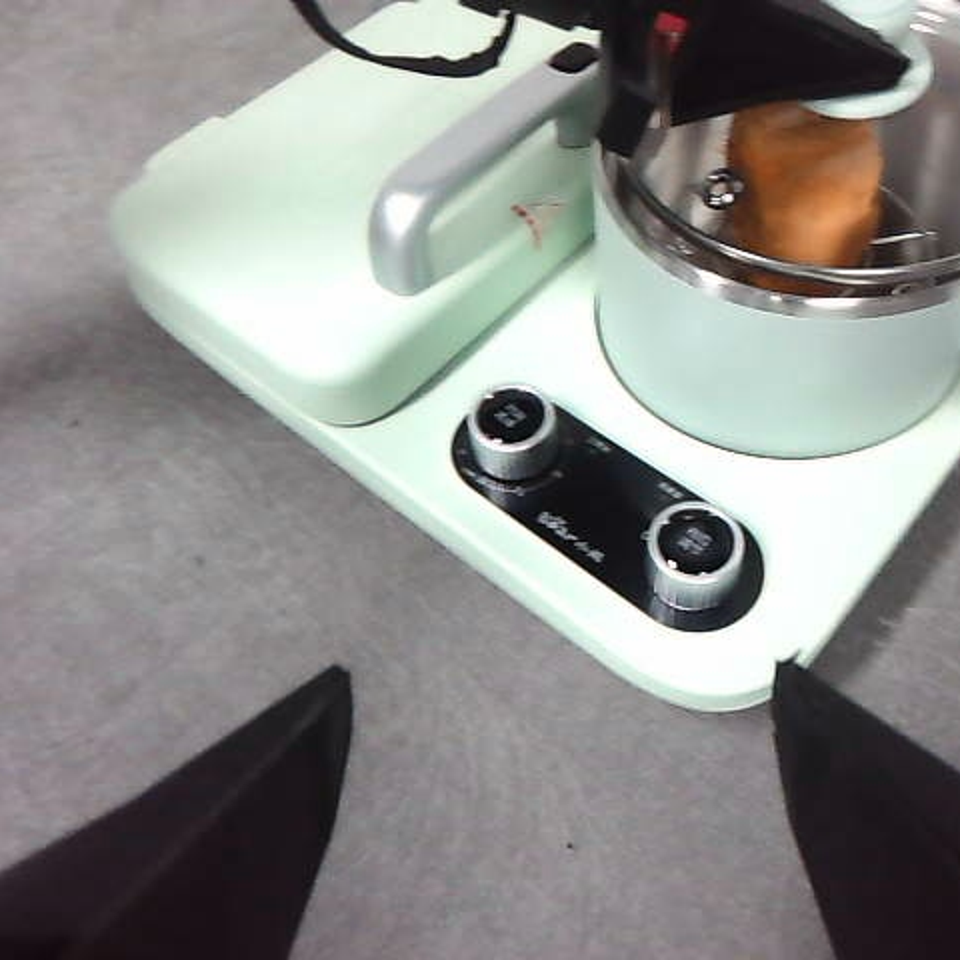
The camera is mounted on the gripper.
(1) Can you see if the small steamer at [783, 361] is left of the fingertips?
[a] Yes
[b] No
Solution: b
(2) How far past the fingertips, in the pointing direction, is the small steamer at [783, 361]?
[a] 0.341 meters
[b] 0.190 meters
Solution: b
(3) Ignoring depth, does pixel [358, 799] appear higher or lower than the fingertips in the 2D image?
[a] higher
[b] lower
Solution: b
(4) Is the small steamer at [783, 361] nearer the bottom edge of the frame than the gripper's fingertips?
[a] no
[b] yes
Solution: a
